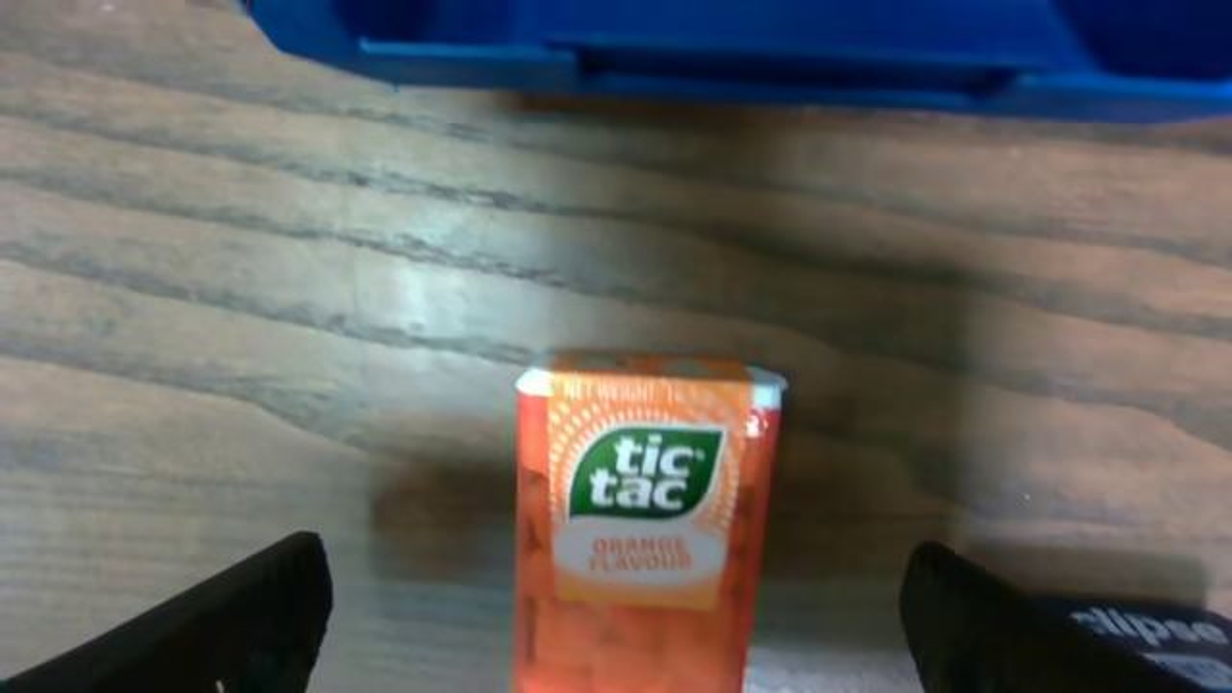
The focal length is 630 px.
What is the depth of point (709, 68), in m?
0.068
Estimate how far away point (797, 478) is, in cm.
10.6
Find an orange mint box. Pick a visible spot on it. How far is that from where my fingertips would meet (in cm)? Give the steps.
Where the fingertips would meet: pixel (604, 579), depth ≈ 9.6 cm
Orange mint box: pixel (647, 430), depth ≈ 9.0 cm
Forward = object depth − fingertip depth = 9.0 − 9.6 = -0.6 cm
Right of the fingertips ≈ 0.6 cm
Down from the fingertips ≈ -2.4 cm
Distance = √(forward² + right² + down²) = √((-0.6)² + 0.6² + (-2.4)²) = 2.5 cm
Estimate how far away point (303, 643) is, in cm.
9.3
